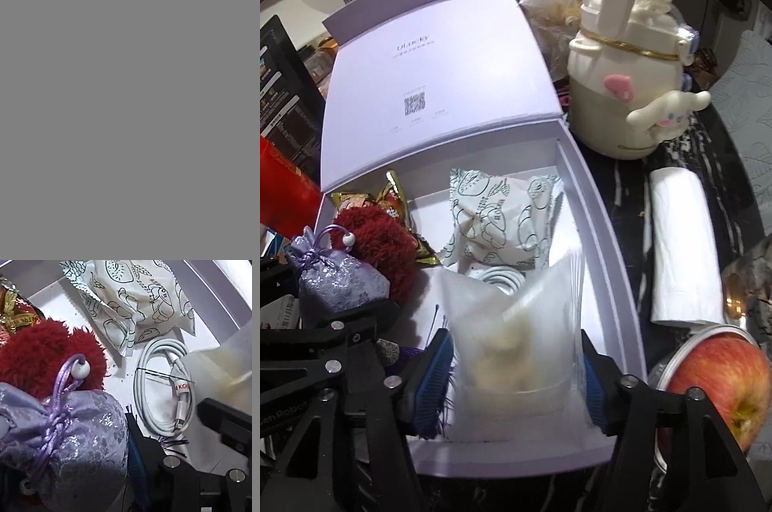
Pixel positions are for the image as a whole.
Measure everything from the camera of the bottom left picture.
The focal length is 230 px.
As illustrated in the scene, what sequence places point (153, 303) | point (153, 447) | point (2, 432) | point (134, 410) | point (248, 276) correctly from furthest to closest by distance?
1. point (248, 276)
2. point (134, 410)
3. point (153, 303)
4. point (153, 447)
5. point (2, 432)

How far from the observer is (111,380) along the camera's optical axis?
175 millimetres

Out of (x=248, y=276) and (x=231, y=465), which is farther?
(x=248, y=276)

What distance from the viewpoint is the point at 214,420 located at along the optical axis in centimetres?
12.7

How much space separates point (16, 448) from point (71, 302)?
0.130 meters

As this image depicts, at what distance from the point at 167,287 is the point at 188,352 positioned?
0.064 metres

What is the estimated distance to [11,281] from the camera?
12.8cm

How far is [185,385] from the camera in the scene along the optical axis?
185 mm

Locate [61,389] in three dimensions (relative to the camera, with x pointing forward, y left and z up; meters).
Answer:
(0.089, 0.025, -0.002)

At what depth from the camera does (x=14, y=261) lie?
0.113 meters

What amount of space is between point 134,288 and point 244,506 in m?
0.134

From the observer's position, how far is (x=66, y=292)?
0.562ft

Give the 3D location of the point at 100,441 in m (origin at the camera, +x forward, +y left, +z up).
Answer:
(0.091, 0.010, -0.022)

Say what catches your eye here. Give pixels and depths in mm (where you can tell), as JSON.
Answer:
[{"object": "coiled white cable", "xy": [164, 385]}, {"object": "red fuzzy pom-pom", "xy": [43, 351], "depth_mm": 92}, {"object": "lavender drawstring pouch", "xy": [74, 441], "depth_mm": 85}]

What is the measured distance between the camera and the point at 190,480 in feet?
0.253

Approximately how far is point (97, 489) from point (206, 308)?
17.7 centimetres

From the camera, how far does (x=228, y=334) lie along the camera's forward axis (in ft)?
0.646

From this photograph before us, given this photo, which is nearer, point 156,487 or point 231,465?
point 156,487
